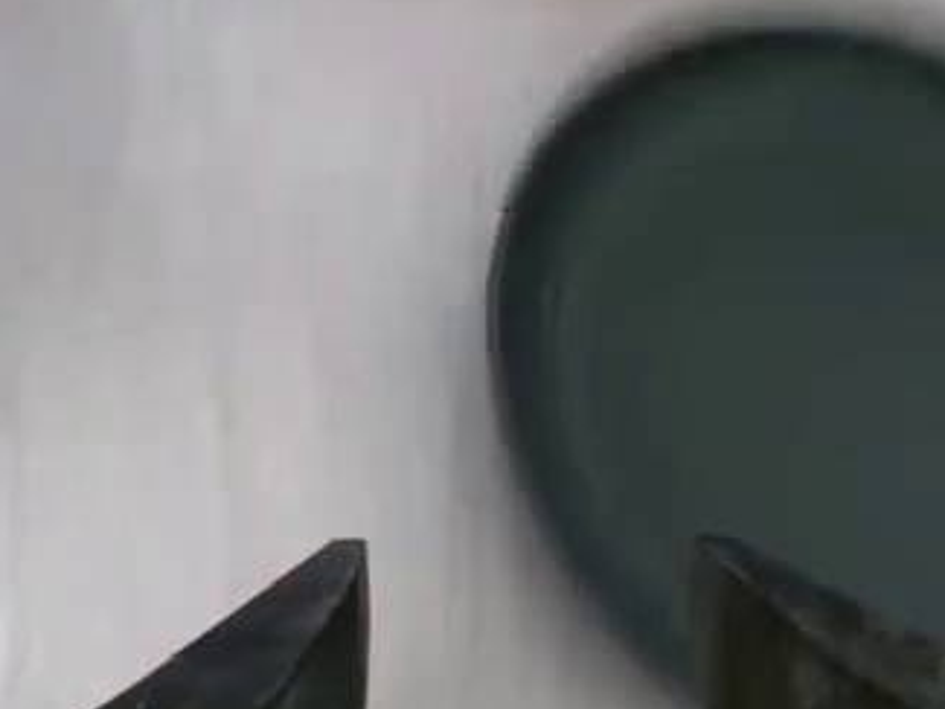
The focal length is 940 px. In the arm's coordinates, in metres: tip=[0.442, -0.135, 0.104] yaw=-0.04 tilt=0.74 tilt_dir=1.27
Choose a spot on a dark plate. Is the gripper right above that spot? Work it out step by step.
Dark plate: pixel (862, 353)
Going straight down, the gripper lands at: (388, 669)
Offset right in the picture ≈ 0.118 m
Offset up in the picture ≈ 0.079 m
Picture right, in the arm's axes = (cos(yaw), sin(yaw)) = (cos(-0.04), sin(-0.04)) = (0.999, -0.040)
Picture up, in the arm's axes = (-sin(yaw), cos(yaw)) = (0.040, 0.999)
Move = offset right × picture right + offset up × picture up = 0.118 × (0.999, -0.040) + 0.079 × (0.040, 0.999) = (0.121, 0.074) m
Goal = tip + move = (0.442, -0.135) + (0.121, 0.074) = (0.563, -0.061) m
Length of the move = √(0.121² + 0.074²) = 0.142 m
Lined up (within 0.02 m)? 0.142 ≥ 0.02, so no
